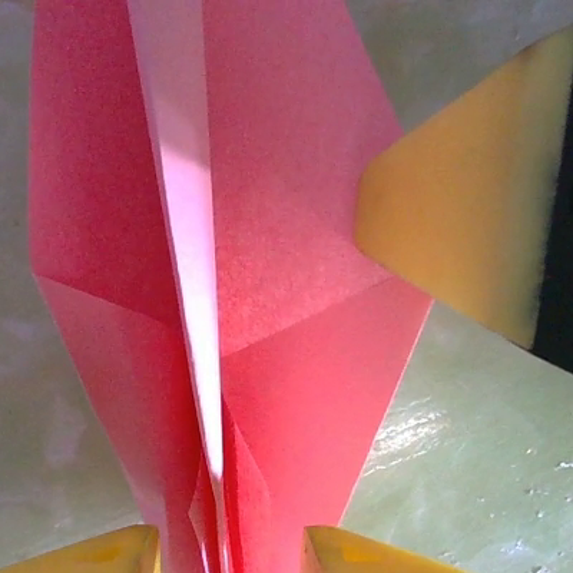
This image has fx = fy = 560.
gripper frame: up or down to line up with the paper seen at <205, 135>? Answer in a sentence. Go up.
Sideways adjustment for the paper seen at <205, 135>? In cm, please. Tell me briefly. Probably 0.6cm to the left.
